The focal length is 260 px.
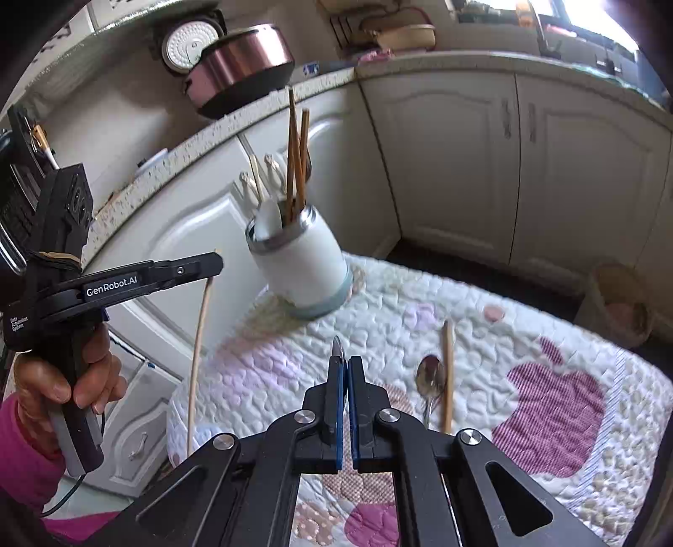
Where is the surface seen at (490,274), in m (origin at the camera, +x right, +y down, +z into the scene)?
(0.567, -0.090, 0.853)

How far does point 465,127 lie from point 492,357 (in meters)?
0.630

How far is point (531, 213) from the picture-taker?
1.908 feet

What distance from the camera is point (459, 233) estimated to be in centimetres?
84.4

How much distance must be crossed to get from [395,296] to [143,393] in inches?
21.81

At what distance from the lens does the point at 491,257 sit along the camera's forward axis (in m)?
0.819

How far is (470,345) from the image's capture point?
24.0 centimetres

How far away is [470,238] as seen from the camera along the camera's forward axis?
82.8 cm

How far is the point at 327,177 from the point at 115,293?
0.640 metres

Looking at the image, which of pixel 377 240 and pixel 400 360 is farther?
pixel 377 240

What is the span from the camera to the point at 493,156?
539mm

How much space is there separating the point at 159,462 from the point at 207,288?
0.654 metres

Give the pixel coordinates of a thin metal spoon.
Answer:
(337, 349)

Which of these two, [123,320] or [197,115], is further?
[197,115]

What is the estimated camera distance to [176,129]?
24.38 inches

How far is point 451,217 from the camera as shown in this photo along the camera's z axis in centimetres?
81.5

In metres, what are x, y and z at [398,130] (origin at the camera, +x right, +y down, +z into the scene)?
(0.185, -0.518, 0.666)

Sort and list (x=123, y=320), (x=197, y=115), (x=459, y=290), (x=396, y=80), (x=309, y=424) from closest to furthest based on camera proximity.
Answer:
(x=309, y=424)
(x=459, y=290)
(x=123, y=320)
(x=396, y=80)
(x=197, y=115)

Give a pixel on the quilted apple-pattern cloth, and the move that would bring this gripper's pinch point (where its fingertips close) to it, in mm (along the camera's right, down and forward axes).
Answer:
[526, 337], offset (192, 3, 85)

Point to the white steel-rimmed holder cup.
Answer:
(301,269)
